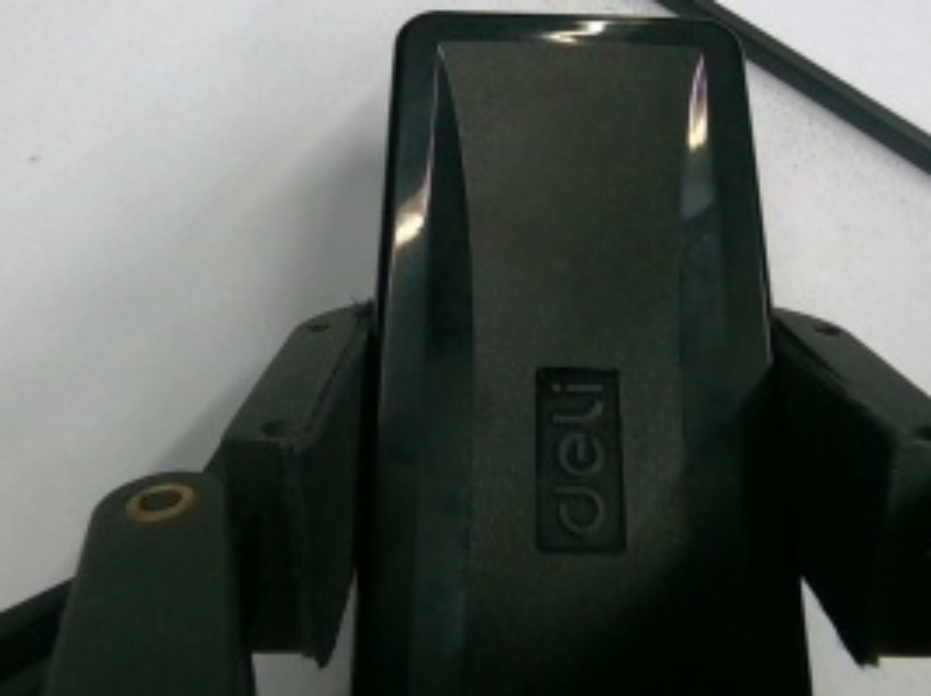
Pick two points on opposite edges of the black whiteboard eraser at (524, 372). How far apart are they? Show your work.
Physical size ≈ 4.2 cm
Edge pixels: (379, 372), (768, 372)
Size in pixels = 768 − 379 = 389 px
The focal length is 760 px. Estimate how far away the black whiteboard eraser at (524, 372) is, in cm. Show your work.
Depth = focal length × physical size ÷ size in pixels = 760 × 4.2 ÷ 389 = 8.2 cm
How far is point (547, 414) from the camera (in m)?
0.079
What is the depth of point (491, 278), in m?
0.083
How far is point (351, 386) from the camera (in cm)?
8.0
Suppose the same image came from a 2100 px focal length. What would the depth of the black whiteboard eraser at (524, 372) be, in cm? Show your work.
Depth = focal length × physical size ÷ size in pixels = 2100 × 4.2 ÷ 389 = 22.7 cm
